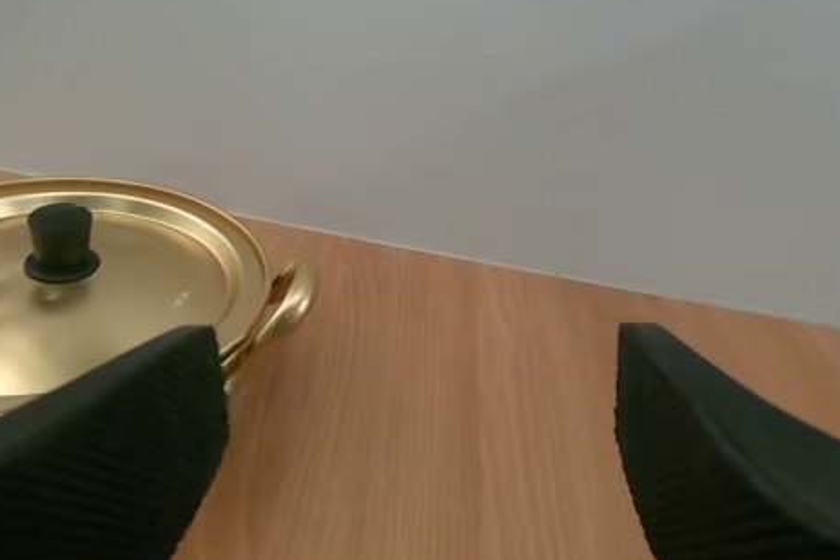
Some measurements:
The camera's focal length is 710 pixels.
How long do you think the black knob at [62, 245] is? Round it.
The object referred to as the black knob at [62, 245] is roughly 3 centimetres long.
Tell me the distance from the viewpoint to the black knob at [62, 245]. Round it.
The black knob at [62, 245] appears at a camera distance of 26 centimetres.
